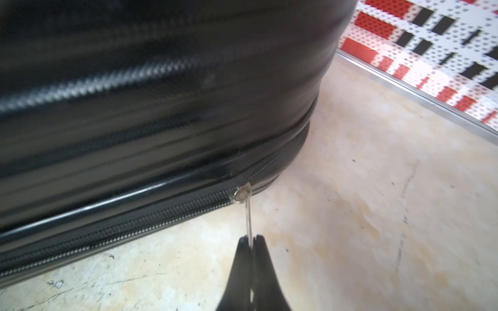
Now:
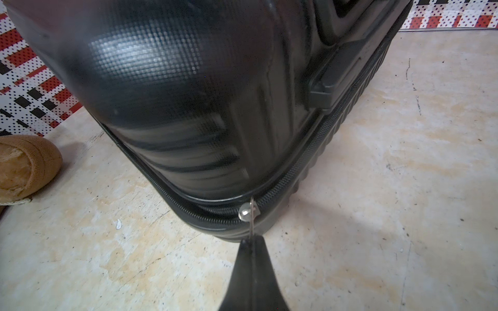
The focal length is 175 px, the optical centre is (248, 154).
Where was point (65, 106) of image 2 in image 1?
out of view
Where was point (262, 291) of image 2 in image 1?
on the gripper
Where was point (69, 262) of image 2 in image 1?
out of view
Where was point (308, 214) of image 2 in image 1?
out of view
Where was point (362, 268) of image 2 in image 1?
out of view
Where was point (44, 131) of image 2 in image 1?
out of view
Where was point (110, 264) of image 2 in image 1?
out of view
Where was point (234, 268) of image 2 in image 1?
moved
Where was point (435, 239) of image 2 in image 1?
out of view
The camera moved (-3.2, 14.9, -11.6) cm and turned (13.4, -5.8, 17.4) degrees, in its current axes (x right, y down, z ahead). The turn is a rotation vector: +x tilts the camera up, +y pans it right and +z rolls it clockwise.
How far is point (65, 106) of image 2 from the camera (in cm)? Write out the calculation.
Match in image 1: out of view, so can't triangulate
Estimated depth: about 52.6 cm
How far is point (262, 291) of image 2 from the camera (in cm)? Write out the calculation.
Match in image 1: it moves with the camera, so can't triangulate
Estimated depth: about 6.3 cm
